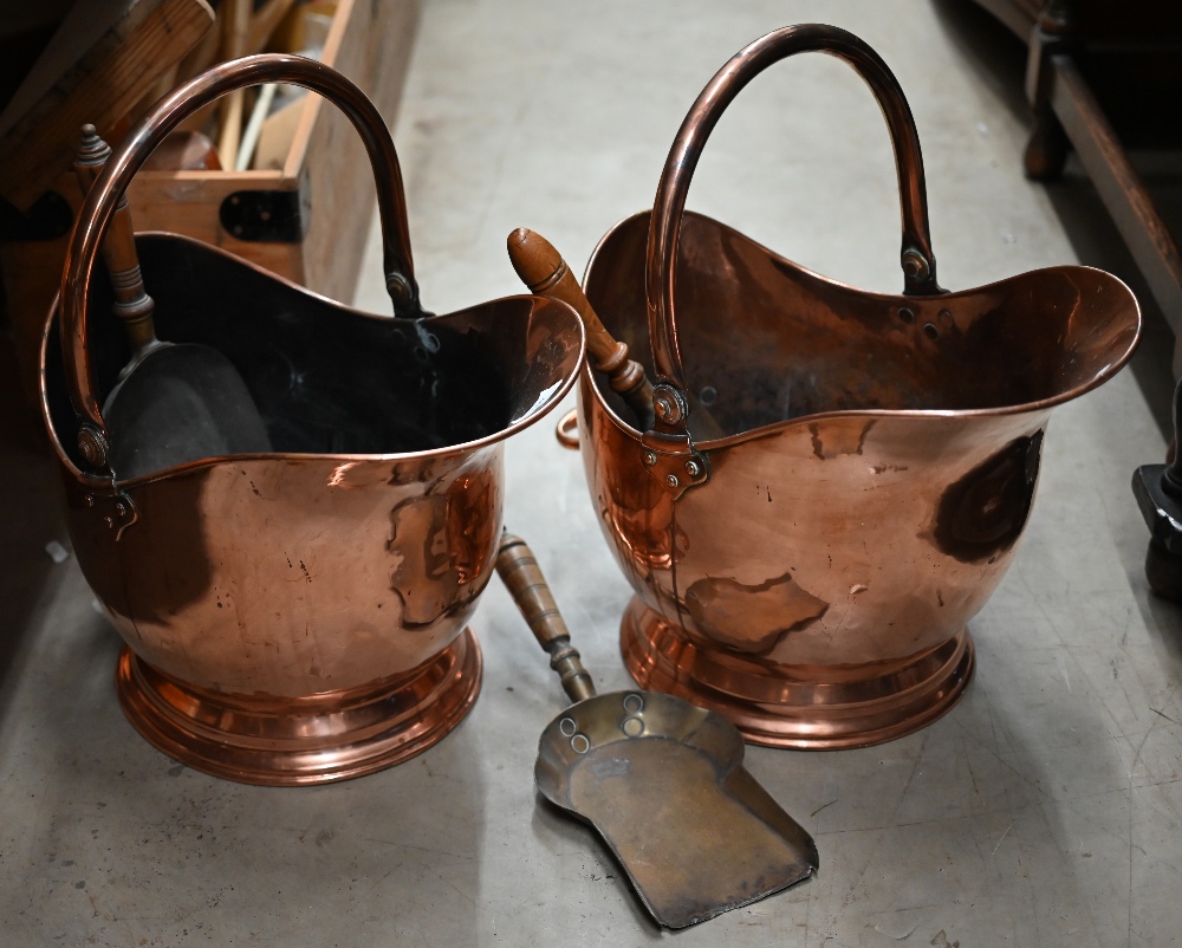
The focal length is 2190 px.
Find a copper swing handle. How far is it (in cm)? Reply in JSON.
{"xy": [145, 145], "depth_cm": 113.7}
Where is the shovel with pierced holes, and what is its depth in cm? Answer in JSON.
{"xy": [656, 781], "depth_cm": 125.2}
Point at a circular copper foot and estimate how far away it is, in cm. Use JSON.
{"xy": [300, 721], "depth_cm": 127.1}
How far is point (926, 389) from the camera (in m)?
1.357
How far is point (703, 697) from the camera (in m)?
1.308
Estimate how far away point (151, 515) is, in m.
1.177
